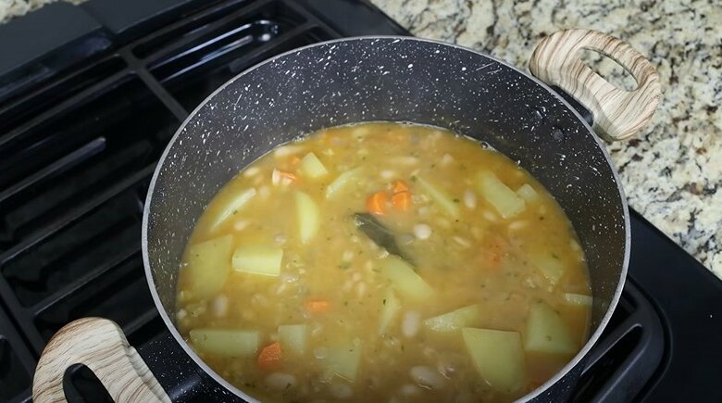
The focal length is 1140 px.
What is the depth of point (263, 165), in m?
0.657
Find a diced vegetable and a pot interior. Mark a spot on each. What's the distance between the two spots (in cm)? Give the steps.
Diced vegetable: pixel (226, 341), depth ~ 56.7 cm
Pot interior: pixel (388, 96), depth ~ 66.0 cm
Gap across the image ~ 15.5 cm
Depth gap = 66.0 - 56.7 = 9.3 cm
Distance = sqrt(gap across the image**2 + depth gap**2) = sqrt(15.5**2 + 9.3**2) = 18.1 cm
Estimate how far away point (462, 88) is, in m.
0.639
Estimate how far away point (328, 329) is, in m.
0.570
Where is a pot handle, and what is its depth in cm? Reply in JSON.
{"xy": [593, 86], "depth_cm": 57.7}
